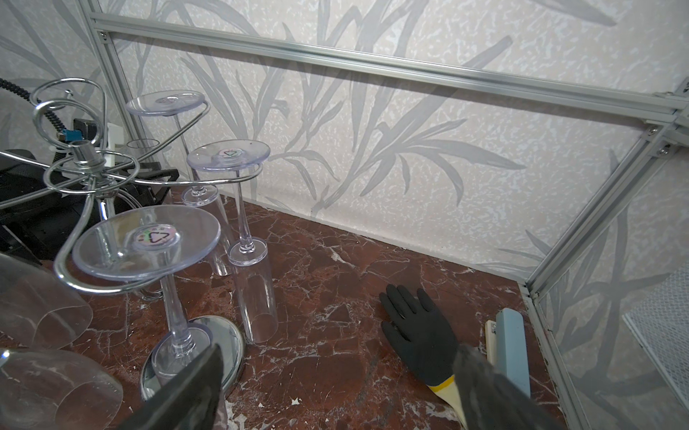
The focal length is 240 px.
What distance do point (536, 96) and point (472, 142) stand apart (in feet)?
0.40

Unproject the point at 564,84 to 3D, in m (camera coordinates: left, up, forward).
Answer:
(-0.383, 0.207, 0.404)

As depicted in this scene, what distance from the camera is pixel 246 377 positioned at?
381mm

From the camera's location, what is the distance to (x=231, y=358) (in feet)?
1.26

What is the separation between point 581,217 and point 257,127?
2.534 ft

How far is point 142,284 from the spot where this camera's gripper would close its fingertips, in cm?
10.9

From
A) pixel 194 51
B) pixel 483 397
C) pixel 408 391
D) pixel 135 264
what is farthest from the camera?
pixel 194 51

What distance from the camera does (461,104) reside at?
19.06 inches

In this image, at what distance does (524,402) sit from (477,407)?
21mm

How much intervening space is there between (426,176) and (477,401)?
548mm

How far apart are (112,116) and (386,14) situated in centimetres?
79.6

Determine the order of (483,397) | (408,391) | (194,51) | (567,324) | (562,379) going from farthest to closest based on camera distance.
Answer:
(194,51)
(567,324)
(562,379)
(408,391)
(483,397)

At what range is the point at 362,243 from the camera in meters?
0.64

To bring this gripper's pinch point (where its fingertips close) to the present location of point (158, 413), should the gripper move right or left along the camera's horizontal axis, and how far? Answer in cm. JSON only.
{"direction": "left", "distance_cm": 4.5}

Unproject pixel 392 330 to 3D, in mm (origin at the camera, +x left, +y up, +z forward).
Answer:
(-98, -186, 422)

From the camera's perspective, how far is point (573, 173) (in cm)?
48.2

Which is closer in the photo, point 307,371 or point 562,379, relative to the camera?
point 307,371

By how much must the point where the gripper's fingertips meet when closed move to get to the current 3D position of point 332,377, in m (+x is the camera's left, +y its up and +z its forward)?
(0.003, -0.194, 0.299)

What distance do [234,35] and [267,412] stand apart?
0.67 meters

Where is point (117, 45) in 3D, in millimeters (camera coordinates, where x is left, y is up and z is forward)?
(578, 427, 642)

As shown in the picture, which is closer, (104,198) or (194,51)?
(104,198)

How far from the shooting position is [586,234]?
1.646 ft

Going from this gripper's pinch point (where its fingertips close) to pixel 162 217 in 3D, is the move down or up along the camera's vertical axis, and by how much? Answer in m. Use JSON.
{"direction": "up", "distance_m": 0.050}

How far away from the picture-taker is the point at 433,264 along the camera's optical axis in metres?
0.61

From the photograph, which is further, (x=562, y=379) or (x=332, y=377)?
(x=562, y=379)

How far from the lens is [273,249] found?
595 millimetres

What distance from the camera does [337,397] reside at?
0.37 m
